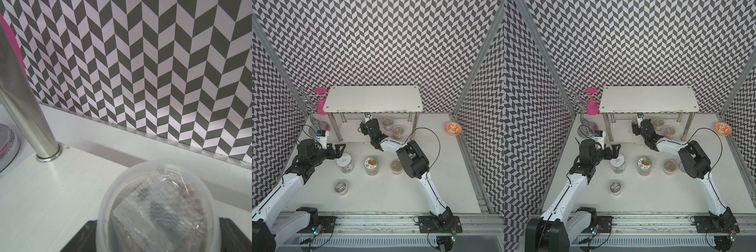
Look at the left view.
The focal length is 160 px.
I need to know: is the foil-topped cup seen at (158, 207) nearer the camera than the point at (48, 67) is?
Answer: Yes
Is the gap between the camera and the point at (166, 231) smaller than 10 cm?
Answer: Yes
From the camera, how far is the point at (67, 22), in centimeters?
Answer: Around 30.5 cm.
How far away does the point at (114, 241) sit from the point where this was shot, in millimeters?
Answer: The camera is 81 mm from the point at (114, 241).
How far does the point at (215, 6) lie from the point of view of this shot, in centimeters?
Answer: 18.6 cm or so.
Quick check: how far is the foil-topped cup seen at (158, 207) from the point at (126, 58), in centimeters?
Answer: roughly 24.8 cm
